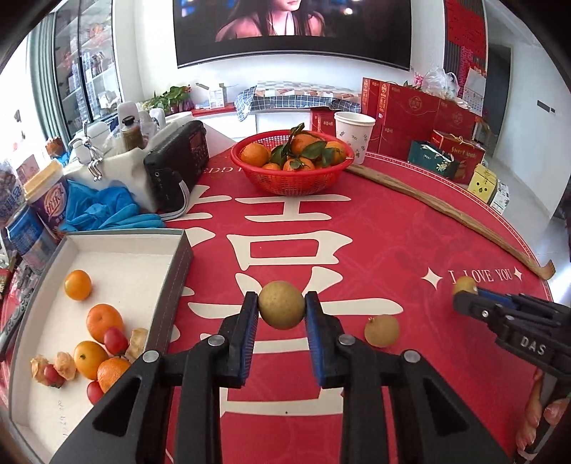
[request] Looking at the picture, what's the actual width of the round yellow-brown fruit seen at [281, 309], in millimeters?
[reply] 24 millimeters.
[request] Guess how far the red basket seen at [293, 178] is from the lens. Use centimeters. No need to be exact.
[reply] 24 centimeters.
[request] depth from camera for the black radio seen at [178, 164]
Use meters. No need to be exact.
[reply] 0.25 meters.
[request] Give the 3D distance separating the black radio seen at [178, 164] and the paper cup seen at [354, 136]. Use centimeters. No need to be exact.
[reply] 27 centimeters.
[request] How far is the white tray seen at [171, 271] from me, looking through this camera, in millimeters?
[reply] 162 millimeters.
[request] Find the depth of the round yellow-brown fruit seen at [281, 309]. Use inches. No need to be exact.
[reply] 4 inches.
